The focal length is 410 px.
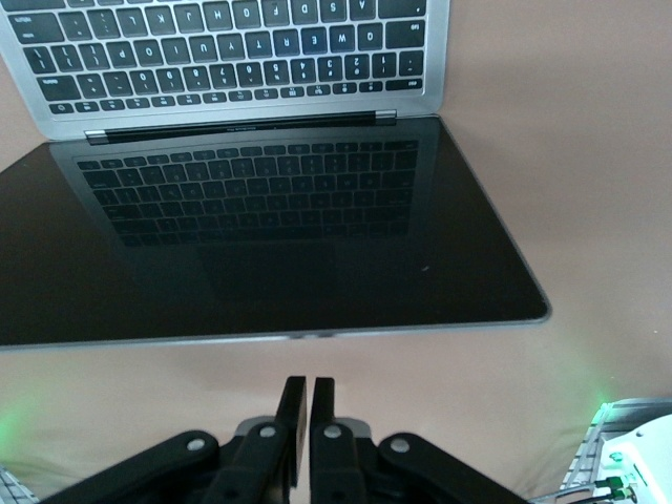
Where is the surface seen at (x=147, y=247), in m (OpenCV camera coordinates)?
(-0.092, -0.003, 0.195)

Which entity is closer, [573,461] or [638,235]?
[638,235]

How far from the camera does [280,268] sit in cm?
17.7

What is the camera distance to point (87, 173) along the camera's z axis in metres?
0.263

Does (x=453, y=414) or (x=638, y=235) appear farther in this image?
(x=453, y=414)

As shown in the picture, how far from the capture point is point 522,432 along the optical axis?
0.550m

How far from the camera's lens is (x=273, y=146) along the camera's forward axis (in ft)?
0.919

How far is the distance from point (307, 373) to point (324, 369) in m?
0.022

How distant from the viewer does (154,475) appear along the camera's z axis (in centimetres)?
9.7

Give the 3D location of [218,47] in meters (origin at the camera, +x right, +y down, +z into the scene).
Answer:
(-0.081, -0.140, 0.275)

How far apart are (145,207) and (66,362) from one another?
339 millimetres

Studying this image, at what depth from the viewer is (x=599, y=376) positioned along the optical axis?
48.9cm

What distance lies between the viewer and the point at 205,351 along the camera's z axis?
17.70 inches

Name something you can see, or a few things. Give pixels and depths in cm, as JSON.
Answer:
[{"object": "dark screen", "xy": [263, 226], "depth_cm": 20.4}]

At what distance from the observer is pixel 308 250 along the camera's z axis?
185mm

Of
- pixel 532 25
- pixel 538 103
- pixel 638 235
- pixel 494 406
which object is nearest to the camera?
pixel 532 25

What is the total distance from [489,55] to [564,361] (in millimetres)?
362

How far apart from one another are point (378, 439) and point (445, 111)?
43.7 centimetres
